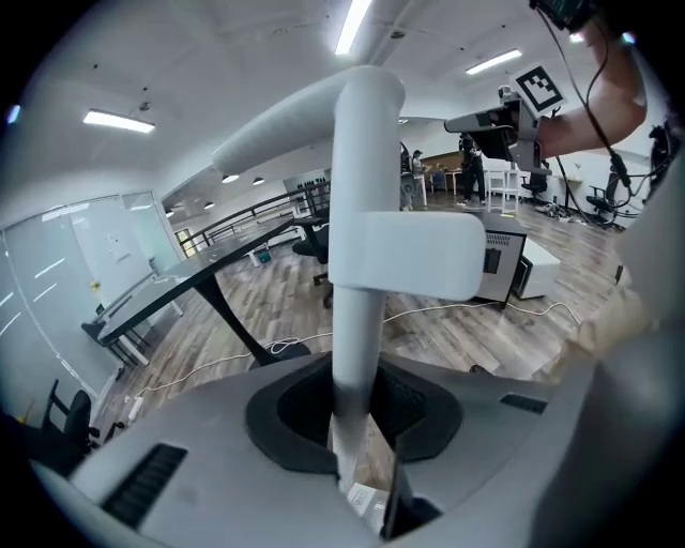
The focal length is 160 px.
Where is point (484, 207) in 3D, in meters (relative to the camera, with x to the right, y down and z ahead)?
(2.859, -1.386, 2.563)

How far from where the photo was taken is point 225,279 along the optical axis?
2360 millimetres

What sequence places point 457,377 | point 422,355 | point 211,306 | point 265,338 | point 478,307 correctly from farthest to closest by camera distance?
1. point 211,306
2. point 265,338
3. point 478,307
4. point 422,355
5. point 457,377

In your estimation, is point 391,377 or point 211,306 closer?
point 391,377

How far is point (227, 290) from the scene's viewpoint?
193.6cm

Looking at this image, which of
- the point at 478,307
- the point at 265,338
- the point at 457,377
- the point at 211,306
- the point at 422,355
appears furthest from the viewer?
the point at 211,306

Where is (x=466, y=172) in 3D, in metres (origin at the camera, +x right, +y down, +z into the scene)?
(2.721, -2.289, 2.766)

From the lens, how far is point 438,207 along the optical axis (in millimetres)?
3139

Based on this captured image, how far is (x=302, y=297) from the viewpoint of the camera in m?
1.369

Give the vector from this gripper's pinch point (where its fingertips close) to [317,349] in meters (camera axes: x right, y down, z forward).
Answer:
(-0.164, 0.373, 0.750)

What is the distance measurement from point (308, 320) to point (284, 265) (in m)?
1.281

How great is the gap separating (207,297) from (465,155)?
14.996 feet

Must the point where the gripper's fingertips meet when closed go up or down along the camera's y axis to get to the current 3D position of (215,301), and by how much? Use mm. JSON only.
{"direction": "down", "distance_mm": 50}

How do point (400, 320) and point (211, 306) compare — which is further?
point (211, 306)

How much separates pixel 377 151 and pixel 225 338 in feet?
5.043

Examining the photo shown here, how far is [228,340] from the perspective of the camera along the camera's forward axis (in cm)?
105.8

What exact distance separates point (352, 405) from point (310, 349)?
2.911 feet

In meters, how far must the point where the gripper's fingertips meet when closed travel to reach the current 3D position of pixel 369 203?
0.096

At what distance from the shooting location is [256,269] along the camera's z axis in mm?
2373

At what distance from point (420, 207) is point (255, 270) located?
3.640 m

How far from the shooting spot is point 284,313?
1.222m

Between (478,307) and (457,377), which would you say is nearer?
(457,377)

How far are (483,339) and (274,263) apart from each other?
8.238 feet

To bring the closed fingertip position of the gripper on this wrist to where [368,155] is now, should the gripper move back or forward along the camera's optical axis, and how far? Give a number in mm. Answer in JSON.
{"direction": "back", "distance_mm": 58}

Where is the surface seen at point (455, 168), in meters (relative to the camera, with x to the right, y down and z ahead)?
(3.383, -3.253, 3.852)

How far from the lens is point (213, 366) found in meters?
0.846

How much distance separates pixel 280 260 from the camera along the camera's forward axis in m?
2.407
